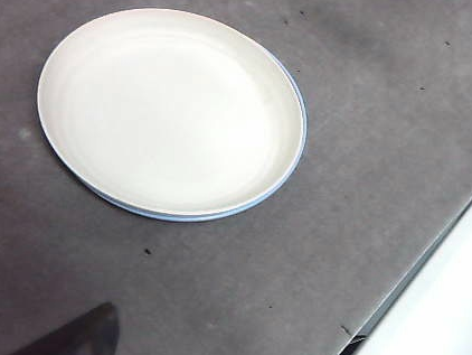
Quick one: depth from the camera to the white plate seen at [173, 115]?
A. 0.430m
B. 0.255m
A.
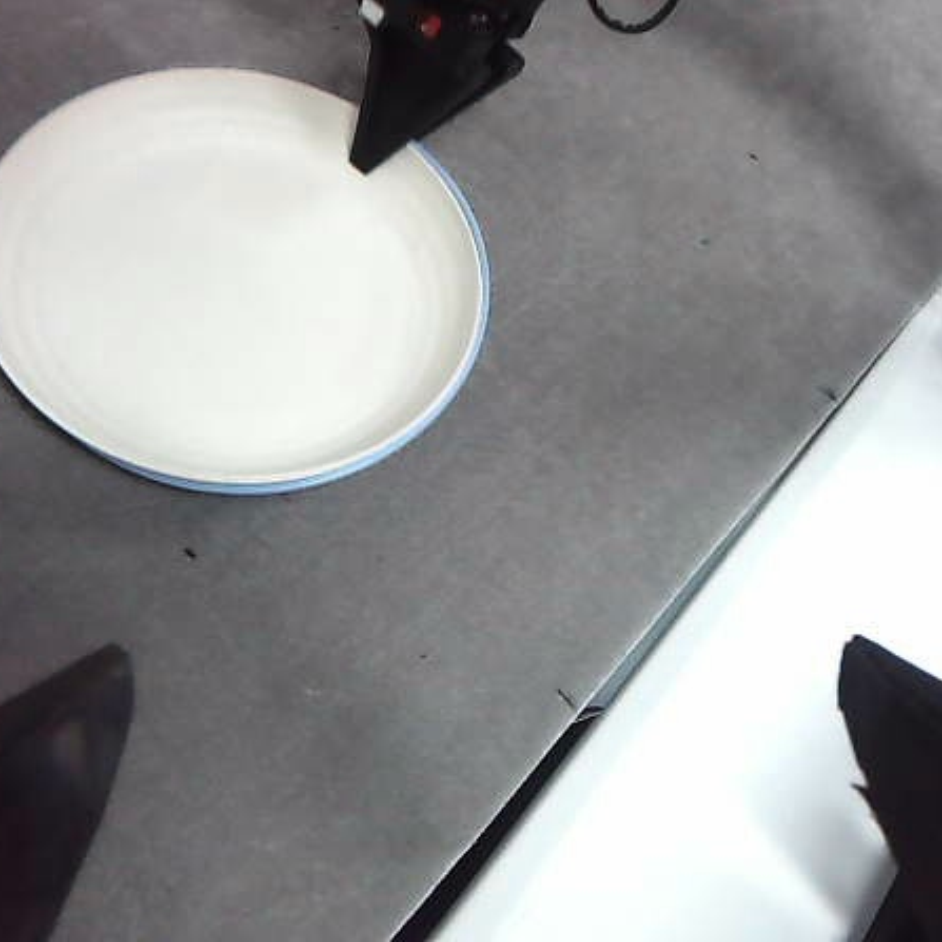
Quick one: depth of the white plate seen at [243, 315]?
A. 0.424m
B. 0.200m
A.
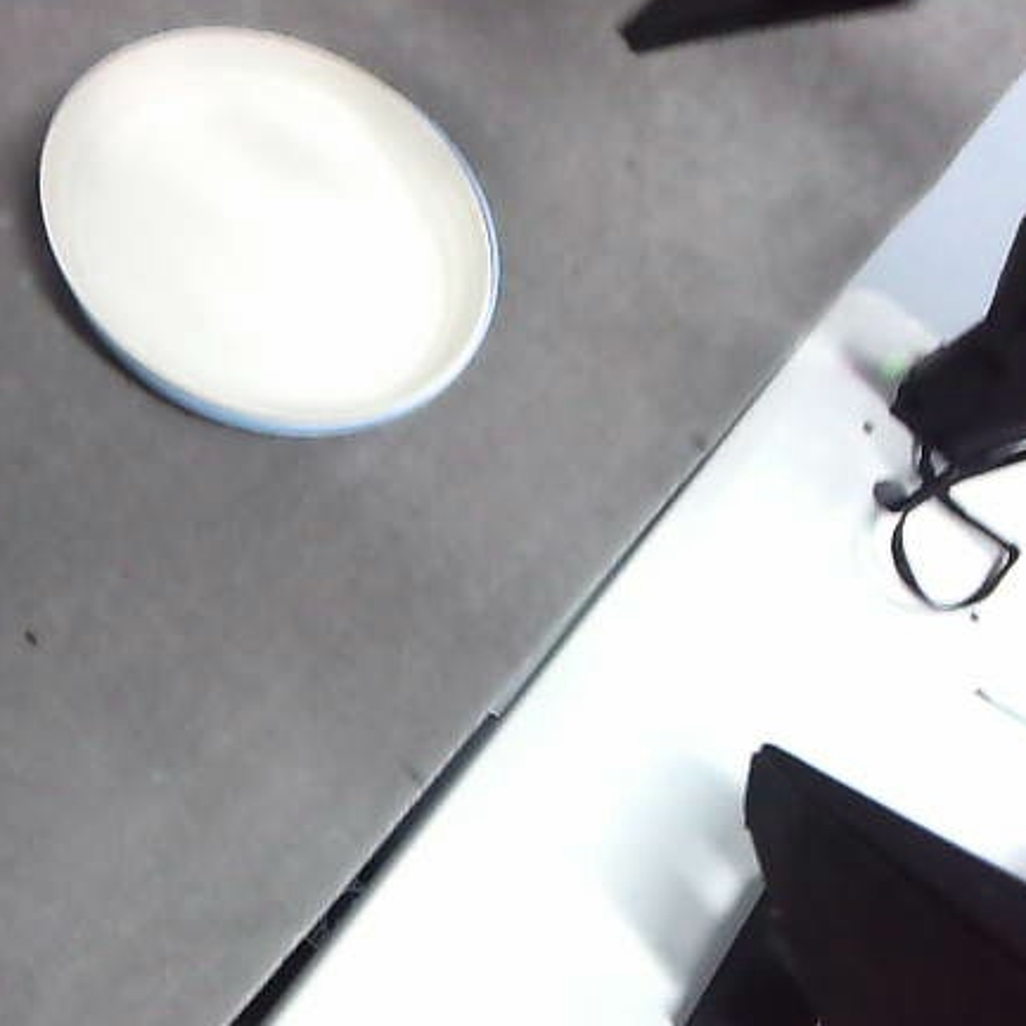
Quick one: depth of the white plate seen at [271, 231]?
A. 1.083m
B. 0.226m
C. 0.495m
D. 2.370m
C.
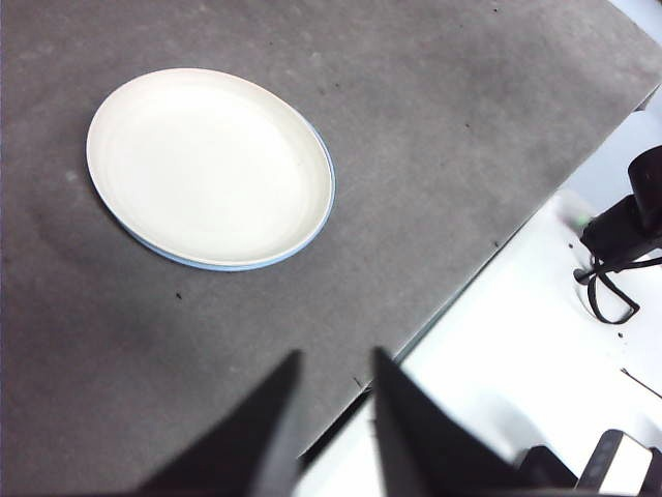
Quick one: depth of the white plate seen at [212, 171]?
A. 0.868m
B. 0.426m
B.
